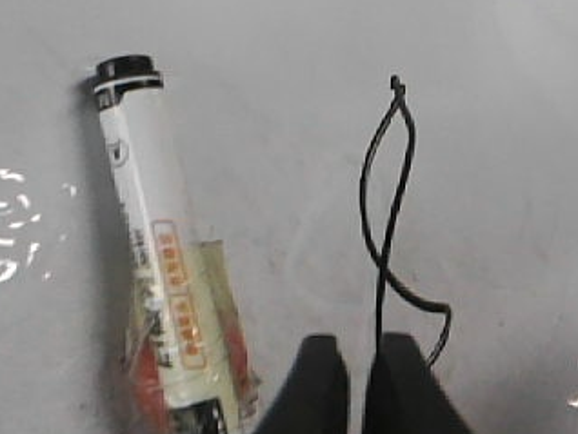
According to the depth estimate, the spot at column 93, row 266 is 215 mm from the camera.
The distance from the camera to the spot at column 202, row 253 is 215 mm.
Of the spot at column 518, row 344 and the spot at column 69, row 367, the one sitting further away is the spot at column 518, row 344.
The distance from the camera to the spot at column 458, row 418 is 92 mm.
